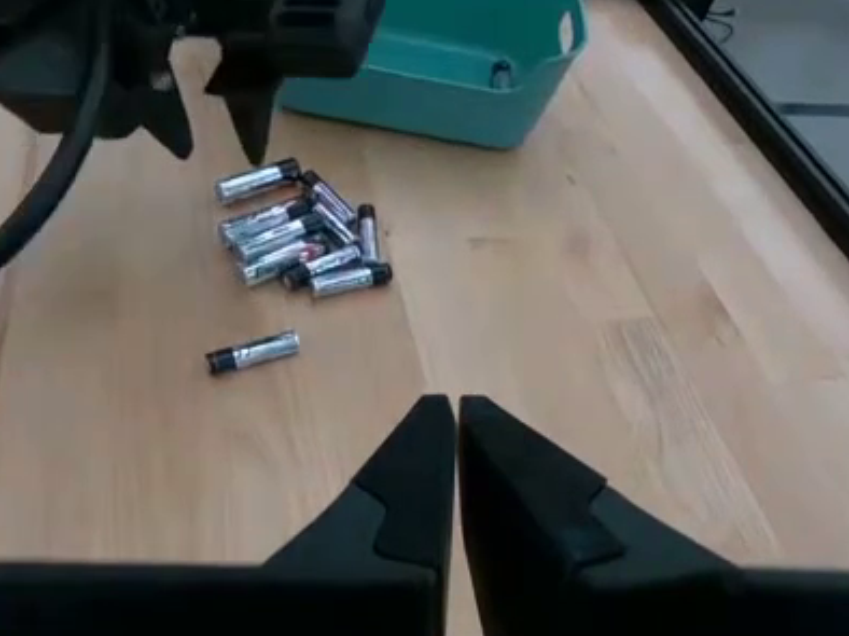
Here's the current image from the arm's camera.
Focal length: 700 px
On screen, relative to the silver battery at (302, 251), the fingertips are lower.
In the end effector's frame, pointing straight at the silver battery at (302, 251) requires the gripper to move down.
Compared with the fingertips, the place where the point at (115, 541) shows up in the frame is lower.
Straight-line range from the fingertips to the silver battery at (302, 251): 26 cm.
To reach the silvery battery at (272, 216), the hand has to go left.
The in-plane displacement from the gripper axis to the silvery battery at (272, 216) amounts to 7 cm to the left and 3 cm down.
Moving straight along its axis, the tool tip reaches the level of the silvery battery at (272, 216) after 27 cm.
